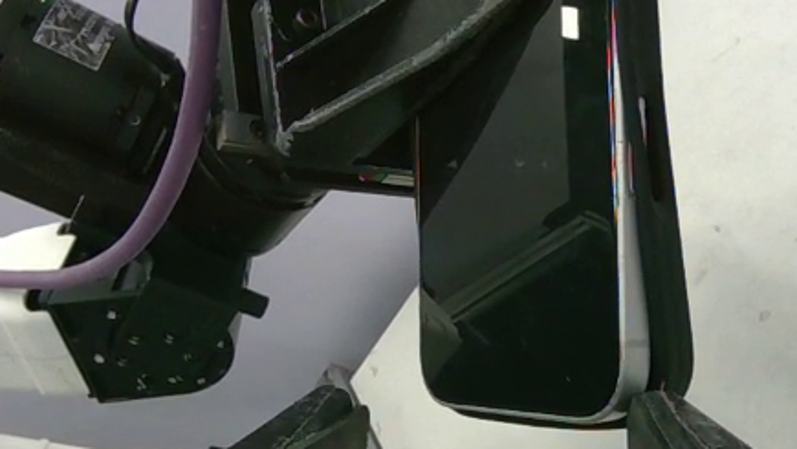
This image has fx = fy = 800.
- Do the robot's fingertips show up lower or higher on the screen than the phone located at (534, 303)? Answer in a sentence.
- The robot's fingertips are lower in the picture.
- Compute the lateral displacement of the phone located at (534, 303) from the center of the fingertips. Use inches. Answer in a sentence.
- My estimate is 0.3 inches to the right.
